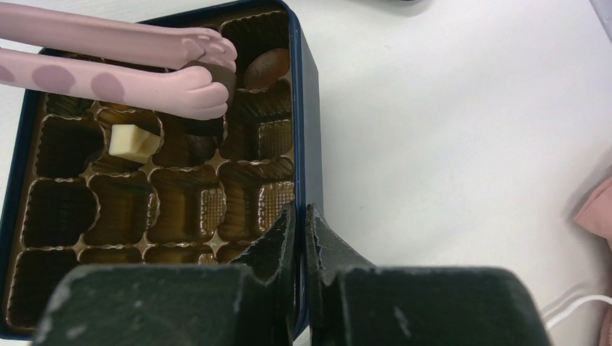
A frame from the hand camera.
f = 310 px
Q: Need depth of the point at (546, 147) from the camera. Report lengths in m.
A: 0.332 metres.
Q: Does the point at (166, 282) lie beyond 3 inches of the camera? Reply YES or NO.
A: NO.
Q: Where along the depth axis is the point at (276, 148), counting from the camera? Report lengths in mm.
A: 204 millimetres.
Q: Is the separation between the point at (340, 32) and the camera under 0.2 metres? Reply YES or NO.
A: NO.
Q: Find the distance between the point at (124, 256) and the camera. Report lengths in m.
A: 0.192 metres.
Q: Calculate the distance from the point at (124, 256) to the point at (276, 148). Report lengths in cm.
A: 11.6 centimetres.
